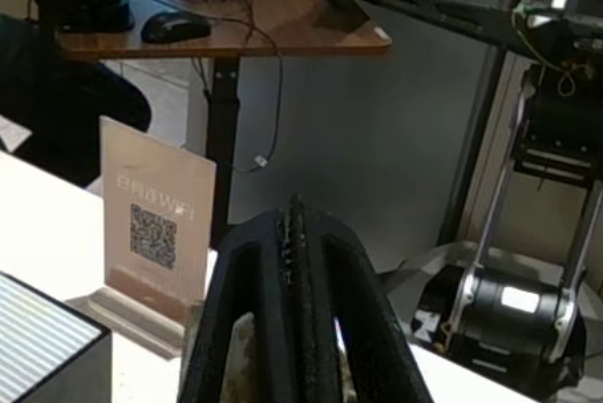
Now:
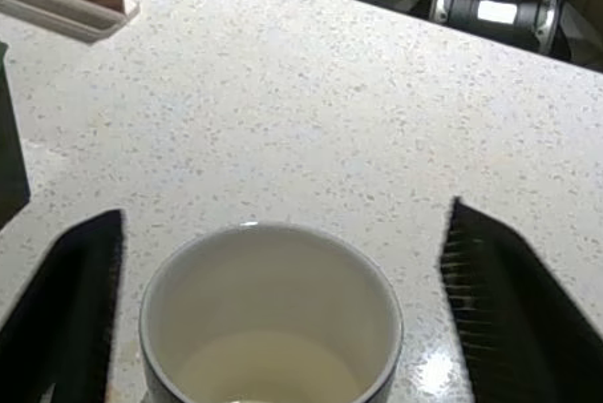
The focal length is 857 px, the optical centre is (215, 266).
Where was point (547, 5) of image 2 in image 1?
[567, 299]
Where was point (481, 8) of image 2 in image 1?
[505, 294]
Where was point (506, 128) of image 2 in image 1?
out of view
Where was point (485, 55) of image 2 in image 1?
out of view
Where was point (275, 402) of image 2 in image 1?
out of view
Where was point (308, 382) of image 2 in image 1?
out of view
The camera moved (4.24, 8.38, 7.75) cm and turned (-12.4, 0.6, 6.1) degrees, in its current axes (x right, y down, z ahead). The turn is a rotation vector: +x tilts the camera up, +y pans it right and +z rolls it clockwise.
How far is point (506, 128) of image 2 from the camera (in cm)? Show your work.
Same point in image 1: out of view, so can't triangulate
Depth ~ 50.1 cm
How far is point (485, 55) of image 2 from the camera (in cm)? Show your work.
Same point in image 1: out of view, so can't triangulate
Depth ~ 55.1 cm
